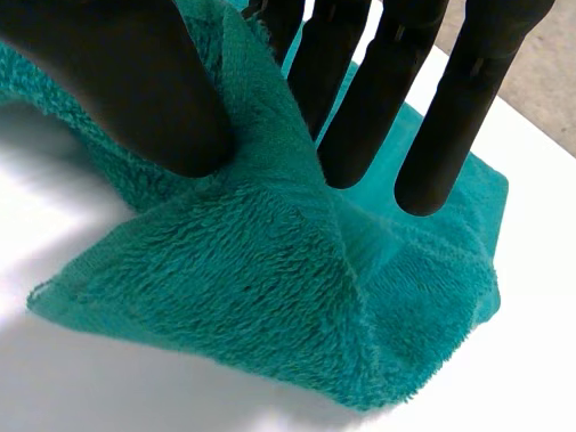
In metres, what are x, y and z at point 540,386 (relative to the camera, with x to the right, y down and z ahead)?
(0.126, 0.086, 0.228)

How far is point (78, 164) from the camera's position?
0.16 meters

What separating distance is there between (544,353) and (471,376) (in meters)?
0.07

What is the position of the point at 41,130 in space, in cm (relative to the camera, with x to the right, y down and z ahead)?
(-9.1, -3.2, 16.3)

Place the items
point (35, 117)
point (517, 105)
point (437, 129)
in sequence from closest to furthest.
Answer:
point (437, 129), point (35, 117), point (517, 105)

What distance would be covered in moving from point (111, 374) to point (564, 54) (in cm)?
64.8

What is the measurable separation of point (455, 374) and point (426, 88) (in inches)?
14.01

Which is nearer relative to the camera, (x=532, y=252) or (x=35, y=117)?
(x=35, y=117)

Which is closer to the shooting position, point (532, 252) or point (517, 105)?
point (532, 252)

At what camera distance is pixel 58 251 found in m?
0.14

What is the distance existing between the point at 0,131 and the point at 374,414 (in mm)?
168

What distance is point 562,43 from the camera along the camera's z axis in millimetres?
565

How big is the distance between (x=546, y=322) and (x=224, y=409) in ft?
0.72

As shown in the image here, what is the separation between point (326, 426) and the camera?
15.3 centimetres

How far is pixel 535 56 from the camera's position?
0.58m

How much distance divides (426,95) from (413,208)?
37.8cm

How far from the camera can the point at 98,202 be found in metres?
0.16

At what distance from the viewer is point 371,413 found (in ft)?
0.54

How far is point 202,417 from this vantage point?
0.443ft

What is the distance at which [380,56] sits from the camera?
0.414 feet

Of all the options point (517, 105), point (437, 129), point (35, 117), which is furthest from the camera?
point (517, 105)

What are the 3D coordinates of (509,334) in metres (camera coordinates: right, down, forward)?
(0.119, 0.064, 0.245)
